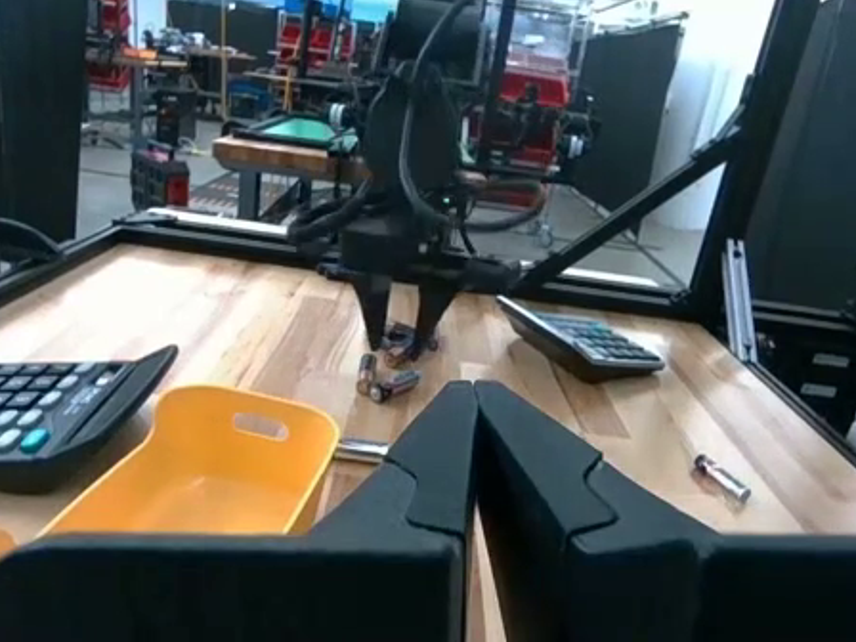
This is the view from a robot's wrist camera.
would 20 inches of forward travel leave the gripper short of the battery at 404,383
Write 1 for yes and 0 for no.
0
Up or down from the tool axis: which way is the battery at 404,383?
down
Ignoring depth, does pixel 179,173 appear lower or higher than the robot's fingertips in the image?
higher
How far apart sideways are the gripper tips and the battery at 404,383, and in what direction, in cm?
left 2.7
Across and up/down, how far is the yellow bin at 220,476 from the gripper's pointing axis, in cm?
left 13.0; down 16.4
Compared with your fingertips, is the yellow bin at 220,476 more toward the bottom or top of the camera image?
bottom
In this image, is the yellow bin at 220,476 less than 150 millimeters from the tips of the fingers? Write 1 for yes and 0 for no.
0
